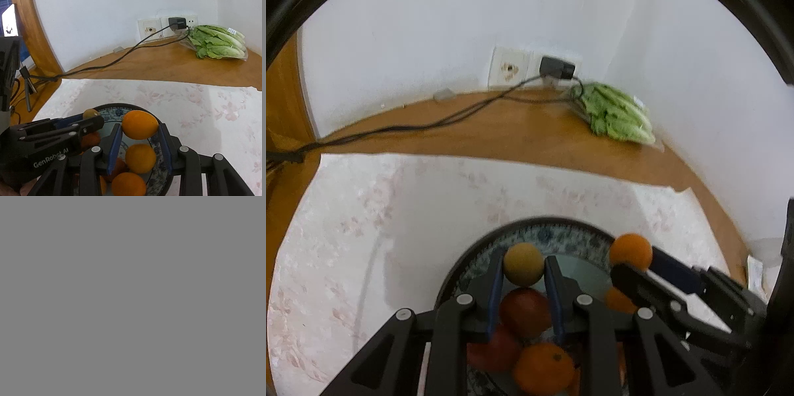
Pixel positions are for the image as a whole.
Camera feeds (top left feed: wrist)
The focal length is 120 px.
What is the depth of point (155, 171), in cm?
11.9
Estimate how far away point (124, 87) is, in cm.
24.8
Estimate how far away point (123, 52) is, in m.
0.398
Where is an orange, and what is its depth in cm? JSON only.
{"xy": [140, 125], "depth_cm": 11.2}
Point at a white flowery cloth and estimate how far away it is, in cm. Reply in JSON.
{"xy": [218, 111], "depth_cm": 16.1}
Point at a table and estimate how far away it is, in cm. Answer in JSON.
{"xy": [160, 66], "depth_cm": 29.0}
